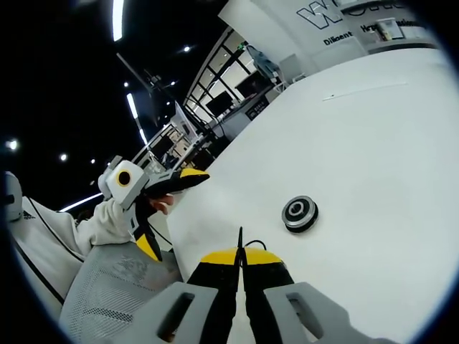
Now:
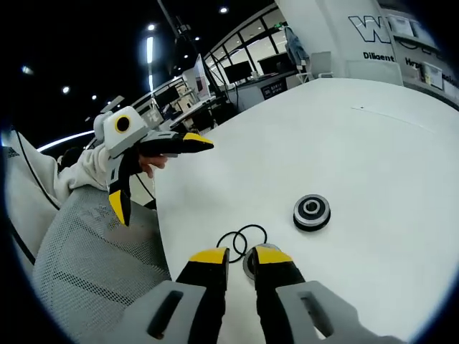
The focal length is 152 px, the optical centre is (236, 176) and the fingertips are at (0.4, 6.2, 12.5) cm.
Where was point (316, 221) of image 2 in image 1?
[302, 221]
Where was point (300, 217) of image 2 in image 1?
[288, 221]
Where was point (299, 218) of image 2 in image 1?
[287, 222]
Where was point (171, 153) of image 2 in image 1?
[175, 191]
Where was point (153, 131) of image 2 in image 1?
[153, 175]
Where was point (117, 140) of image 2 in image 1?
[125, 193]
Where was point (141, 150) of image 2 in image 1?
[148, 194]
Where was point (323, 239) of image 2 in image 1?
[313, 237]
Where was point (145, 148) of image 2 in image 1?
[151, 193]
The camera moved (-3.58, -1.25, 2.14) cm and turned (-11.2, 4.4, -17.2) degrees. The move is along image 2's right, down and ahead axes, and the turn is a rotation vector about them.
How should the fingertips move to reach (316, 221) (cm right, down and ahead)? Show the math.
Match in image 1: (302, 221)
Lens distortion: too large to triangulate
Estimated depth ≈ 13.4 cm
Right of the camera ≈ 8.0 cm
Down from the camera ≈ 4.6 cm
From the fingertips = (right, down, depth) − fingertips = (8.0, 4.6, 13.4) − (0.4, 6.2, 12.5) = (7.6, -1.6, 0.9) cm
Is that point where the fingertips would close? no
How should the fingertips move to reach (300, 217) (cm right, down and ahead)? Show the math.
Match in image 1: (288, 221)
Lens distortion: too large to triangulate
Estimated depth ≈ 14.6 cm
Right of the camera ≈ 6.7 cm
Down from the camera ≈ 4.4 cm
From the fingertips = (right, down, depth) − fingertips = (6.7, 4.4, 14.6) − (0.4, 6.2, 12.5) = (6.3, -1.8, 2.1) cm
Is that point where the fingertips would close? no
